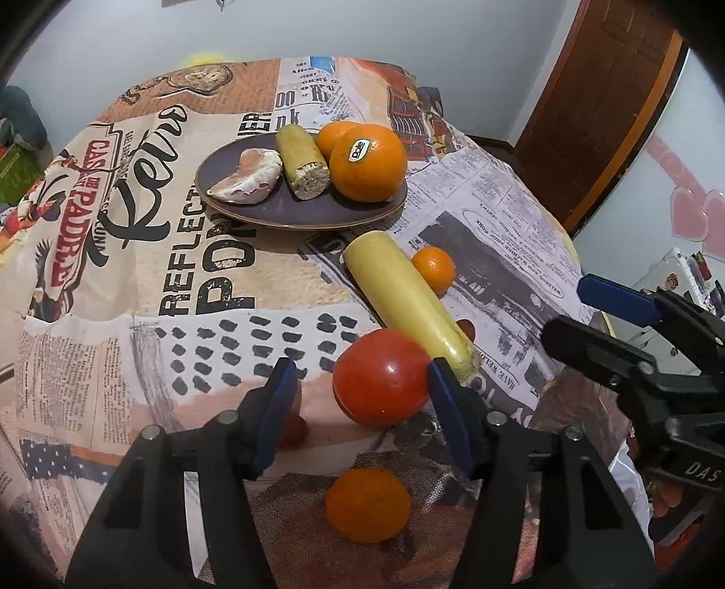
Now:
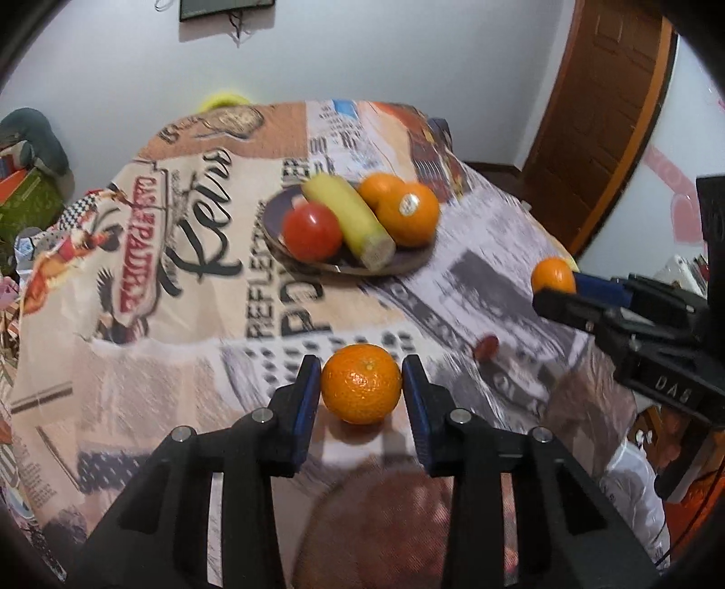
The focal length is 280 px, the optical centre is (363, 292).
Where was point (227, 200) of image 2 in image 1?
[174, 157]
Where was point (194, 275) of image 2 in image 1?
[121, 241]
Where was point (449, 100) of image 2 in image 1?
[443, 70]
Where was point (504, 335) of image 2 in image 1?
[485, 321]
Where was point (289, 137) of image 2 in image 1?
[256, 92]
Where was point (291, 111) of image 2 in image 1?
[264, 67]
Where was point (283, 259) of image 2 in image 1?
[215, 217]
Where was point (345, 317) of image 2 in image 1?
[276, 289]
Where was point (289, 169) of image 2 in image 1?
[248, 123]
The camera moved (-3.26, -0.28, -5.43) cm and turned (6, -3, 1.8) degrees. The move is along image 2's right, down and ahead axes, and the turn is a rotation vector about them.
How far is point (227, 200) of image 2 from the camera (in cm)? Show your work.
Same point in image 1: (174, 157)
Lens distortion: too large to triangulate
Depth by eye ≈ 32.3 cm
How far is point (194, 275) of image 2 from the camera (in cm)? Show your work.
Same point in image 1: (121, 241)
Lens distortion: too large to triangulate
Depth by eye ≈ 23.2 cm
